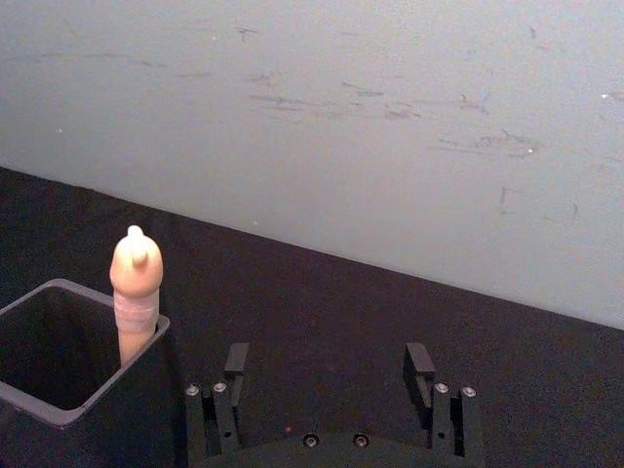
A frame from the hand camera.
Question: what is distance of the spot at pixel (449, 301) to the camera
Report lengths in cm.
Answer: 37.9

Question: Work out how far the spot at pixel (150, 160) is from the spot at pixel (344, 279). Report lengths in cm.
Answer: 28.1

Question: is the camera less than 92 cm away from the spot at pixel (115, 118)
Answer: yes

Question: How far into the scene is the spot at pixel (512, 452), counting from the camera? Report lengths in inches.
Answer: 10.1

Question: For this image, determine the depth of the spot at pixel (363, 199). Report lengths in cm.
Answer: 40.5

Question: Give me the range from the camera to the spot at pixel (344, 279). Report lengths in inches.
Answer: 15.6

